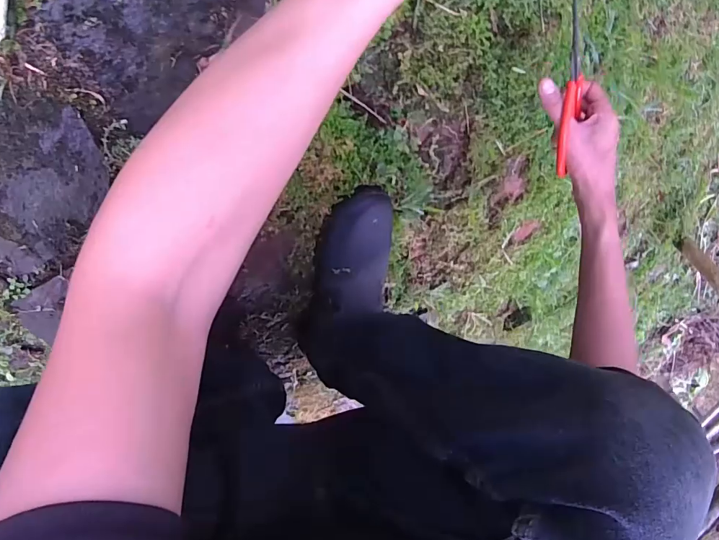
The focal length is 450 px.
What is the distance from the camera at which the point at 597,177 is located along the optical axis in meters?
0.368

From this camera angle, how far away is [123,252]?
164 millimetres

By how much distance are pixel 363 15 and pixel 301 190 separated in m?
0.252

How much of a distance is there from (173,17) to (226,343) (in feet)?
1.155

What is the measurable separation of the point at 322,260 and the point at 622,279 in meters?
0.320

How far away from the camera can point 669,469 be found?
0.521ft

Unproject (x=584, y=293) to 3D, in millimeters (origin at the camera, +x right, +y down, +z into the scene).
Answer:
(229, 22, 408)

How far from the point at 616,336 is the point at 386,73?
346 mm

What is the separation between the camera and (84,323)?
153 mm

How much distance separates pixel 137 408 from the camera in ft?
0.465

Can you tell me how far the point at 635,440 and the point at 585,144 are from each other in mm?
282

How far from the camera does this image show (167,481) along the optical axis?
14.4 centimetres

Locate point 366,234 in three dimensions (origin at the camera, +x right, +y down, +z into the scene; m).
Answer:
(0.007, -0.039, 0.481)

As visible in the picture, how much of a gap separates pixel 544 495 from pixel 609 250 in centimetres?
26.9

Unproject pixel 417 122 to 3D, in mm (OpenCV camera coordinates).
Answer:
(69, -166, 482)

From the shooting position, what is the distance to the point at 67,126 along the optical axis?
0.287 meters

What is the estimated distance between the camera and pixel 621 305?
1.239ft

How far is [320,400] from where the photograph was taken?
756 mm
